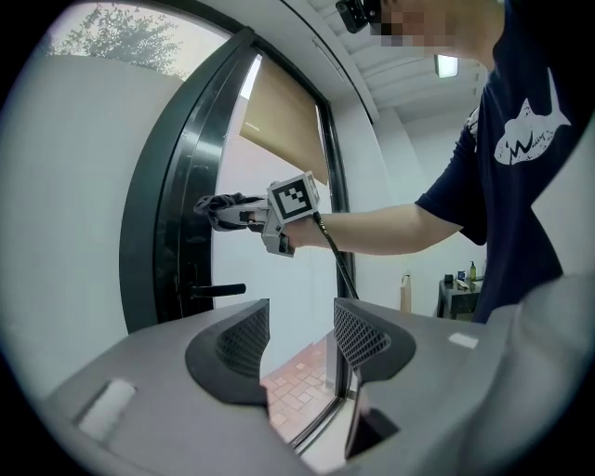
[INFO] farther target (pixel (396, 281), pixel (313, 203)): pixel (396, 281)
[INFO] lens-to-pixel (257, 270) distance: 41.7 cm
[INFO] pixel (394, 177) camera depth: 112.8 cm
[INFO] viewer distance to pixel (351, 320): 7.2 cm
